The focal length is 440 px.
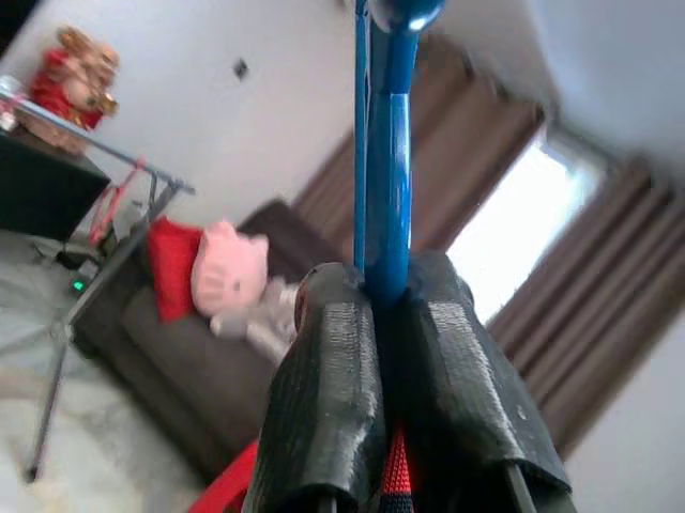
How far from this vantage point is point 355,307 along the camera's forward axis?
72mm

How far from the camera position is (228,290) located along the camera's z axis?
50.34 inches

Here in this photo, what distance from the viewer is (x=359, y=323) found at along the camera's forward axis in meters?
0.07

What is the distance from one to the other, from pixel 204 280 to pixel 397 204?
1208mm

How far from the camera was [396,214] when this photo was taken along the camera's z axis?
0.237ft

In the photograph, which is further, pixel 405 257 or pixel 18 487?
pixel 18 487

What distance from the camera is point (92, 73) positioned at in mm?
1293

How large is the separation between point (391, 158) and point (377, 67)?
0.049 ft

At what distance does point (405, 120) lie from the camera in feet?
0.24

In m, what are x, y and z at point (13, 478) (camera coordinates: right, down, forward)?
(-0.701, 0.465, 0.907)

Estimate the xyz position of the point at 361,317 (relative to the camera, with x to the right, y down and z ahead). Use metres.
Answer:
(0.002, 0.010, 0.069)

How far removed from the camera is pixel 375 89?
7.2 centimetres

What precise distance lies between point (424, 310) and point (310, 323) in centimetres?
1.8

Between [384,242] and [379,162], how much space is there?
0.01 meters

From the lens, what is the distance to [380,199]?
7.2cm

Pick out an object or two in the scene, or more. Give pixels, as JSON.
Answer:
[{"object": "blue hanger", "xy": [386, 161]}]
